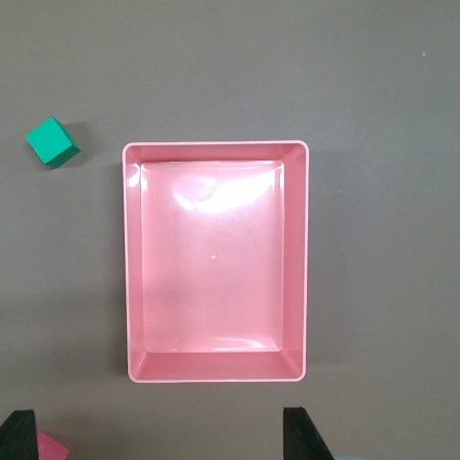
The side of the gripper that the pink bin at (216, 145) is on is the right.
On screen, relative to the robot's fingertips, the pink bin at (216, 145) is higher.
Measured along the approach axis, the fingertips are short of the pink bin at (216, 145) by 41 cm.
